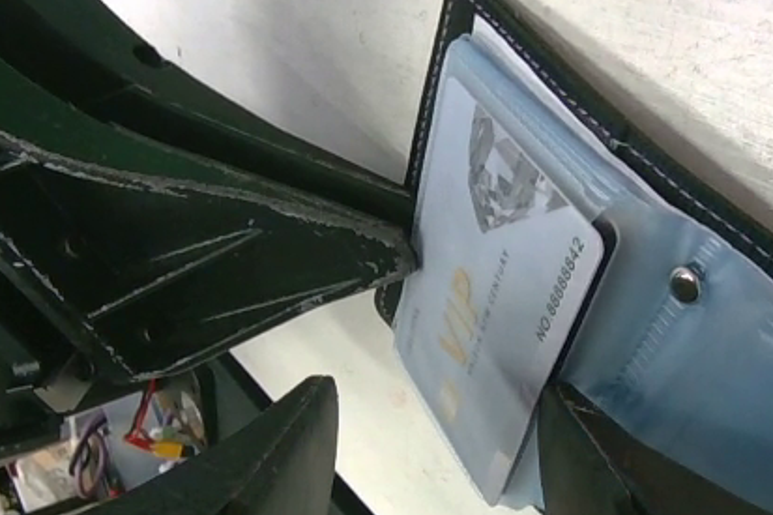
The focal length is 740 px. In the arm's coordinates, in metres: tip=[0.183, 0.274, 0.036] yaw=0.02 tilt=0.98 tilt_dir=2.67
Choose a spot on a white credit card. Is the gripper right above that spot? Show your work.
White credit card: pixel (511, 255)
Going straight down, the gripper lands at: (497, 368)
Gap right in the picture: about 0.004 m
Gap up in the picture: about 0.027 m
Picture right, in the arm's axes = (cos(yaw), sin(yaw)) = (cos(0.02), sin(0.02)) = (1.000, 0.020)
Picture up, in the arm's axes = (-sin(yaw), cos(yaw)) = (-0.020, 1.000)
Move = gap right * picture right + gap up * picture up = 0.004 * (1.000, 0.020) + 0.027 * (-0.020, 1.000) = (0.003, 0.027) m
Goal = tip + move = (0.183, 0.274) + (0.003, 0.027) = (0.186, 0.301) m
Length of the move = sqrt(0.003^2 + 0.027^2) = 0.027 m
Lined up (within 0.02 m)? 0.027 >= 0.02, so no
